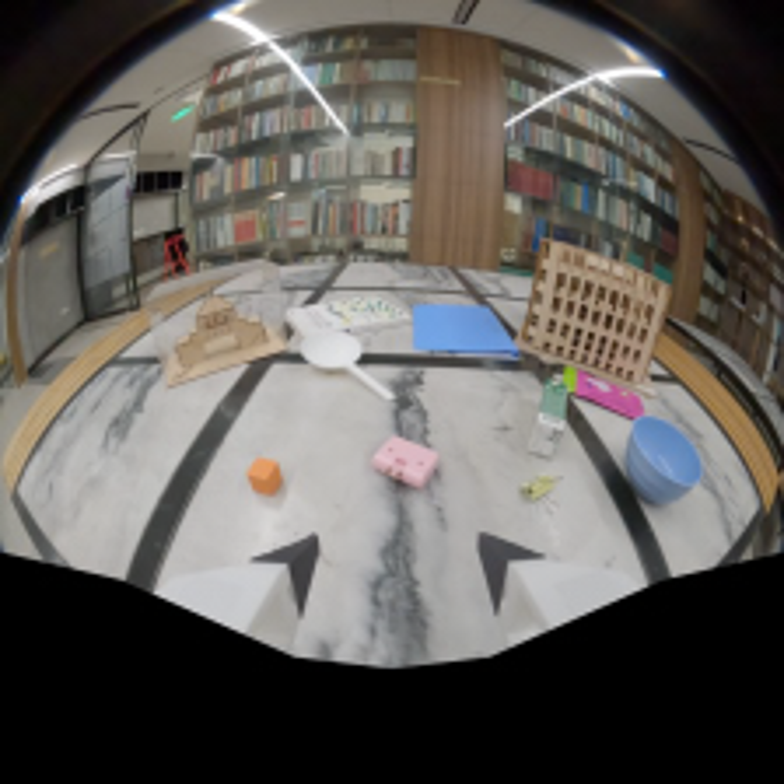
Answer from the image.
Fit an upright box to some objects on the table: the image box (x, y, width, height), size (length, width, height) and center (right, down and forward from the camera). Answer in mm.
orange cube: [248, 458, 36, 39]; [35, 27, 31]; [-140, 100, 314] mm
pink cassette-shaped box: [371, 438, 67, 48]; [66, 48, 22]; [18, 85, 351] mm

